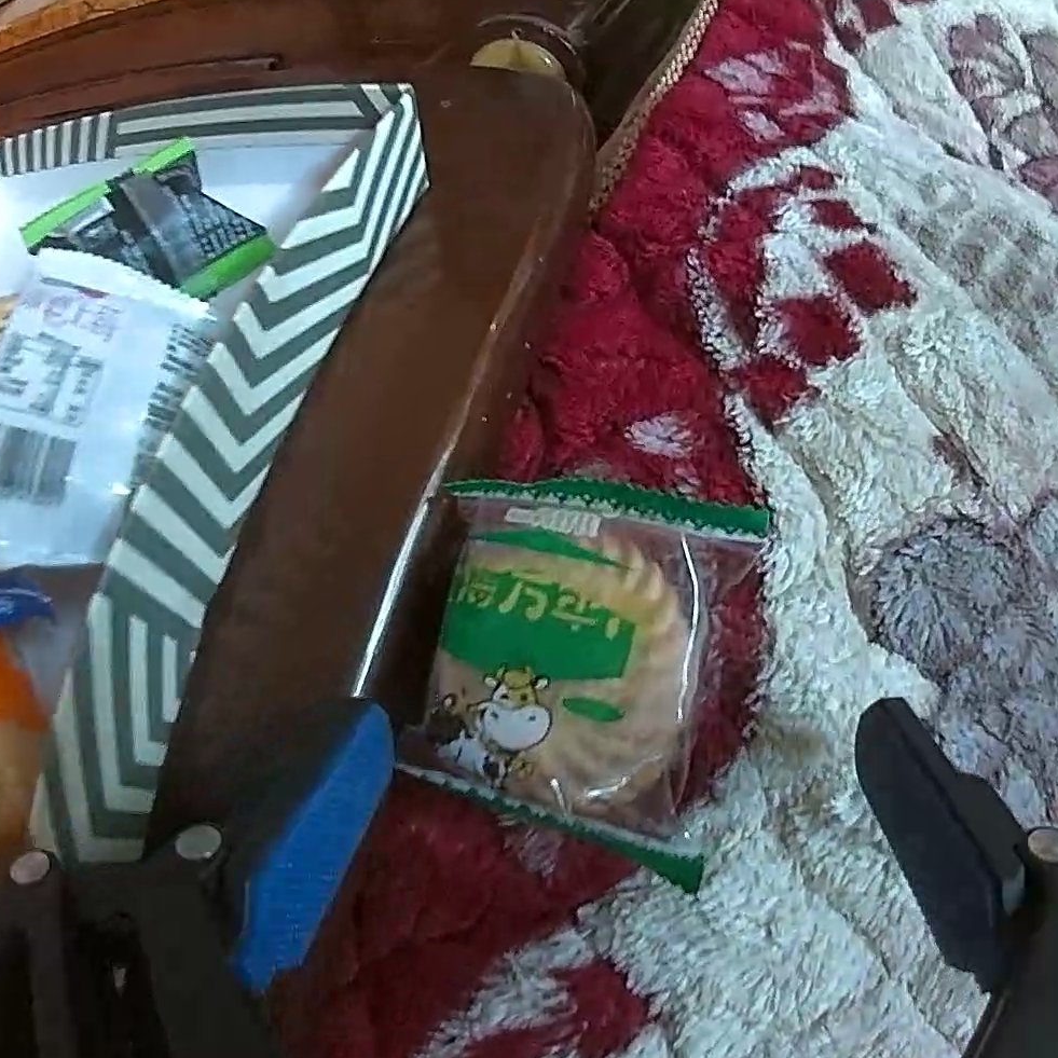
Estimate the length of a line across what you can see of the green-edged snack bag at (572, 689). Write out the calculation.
Physical size ≈ 6.4 cm
Opposite edges: (547, 825), (612, 484)
Size in the image = √((612 - 547)² + (825 - 484)²) = 347 px
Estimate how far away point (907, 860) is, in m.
0.085
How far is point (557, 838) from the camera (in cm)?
12.2
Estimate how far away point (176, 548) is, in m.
0.100
